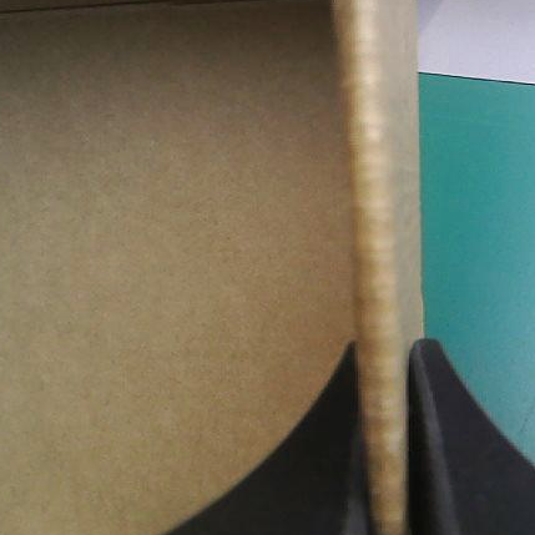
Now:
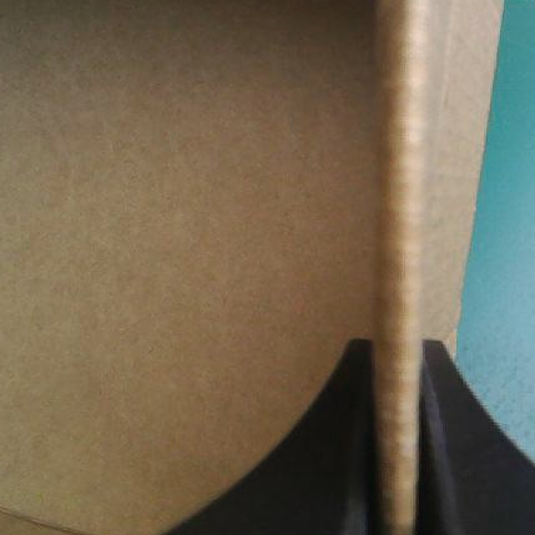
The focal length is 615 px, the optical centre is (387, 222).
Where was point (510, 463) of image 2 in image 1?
on the gripper
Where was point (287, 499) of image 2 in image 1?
on the gripper
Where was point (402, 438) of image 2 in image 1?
moved
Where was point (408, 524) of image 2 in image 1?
moved
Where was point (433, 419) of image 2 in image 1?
on the gripper
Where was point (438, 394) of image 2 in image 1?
on the gripper
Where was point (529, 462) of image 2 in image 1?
on the gripper
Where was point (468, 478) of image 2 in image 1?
on the gripper
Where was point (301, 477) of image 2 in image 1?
on the gripper
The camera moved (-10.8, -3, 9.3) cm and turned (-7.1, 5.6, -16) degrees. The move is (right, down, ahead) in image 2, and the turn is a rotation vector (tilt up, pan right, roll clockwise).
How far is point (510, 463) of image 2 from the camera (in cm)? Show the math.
In image 1: it moves with the camera, so can't triangulate
Depth by eye: about 7.8 cm
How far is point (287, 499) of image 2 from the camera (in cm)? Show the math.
In image 1: it moves with the camera, so can't triangulate
Depth by eye: about 6.8 cm
